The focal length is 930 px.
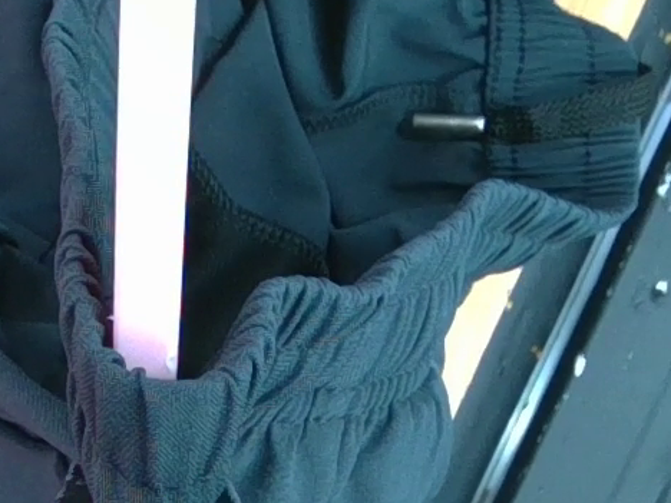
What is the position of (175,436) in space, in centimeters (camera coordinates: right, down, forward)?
(-1.8, 2.1, 10.1)

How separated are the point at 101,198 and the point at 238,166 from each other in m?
0.129

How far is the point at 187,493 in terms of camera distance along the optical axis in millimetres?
103

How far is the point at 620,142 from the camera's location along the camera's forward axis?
0.270 m

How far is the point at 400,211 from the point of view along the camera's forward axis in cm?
28.2

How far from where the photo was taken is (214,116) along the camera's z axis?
25.6cm

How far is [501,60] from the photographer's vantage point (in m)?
0.274

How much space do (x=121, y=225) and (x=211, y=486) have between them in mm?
32

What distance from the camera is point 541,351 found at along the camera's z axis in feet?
1.200

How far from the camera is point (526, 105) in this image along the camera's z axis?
0.277 m

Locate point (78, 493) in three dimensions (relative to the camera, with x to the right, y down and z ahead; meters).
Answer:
(-0.032, 0.030, 0.109)

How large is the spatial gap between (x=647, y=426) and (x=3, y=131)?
10.55 inches

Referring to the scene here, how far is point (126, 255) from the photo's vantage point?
0.343ft

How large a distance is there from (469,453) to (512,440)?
1.9 cm
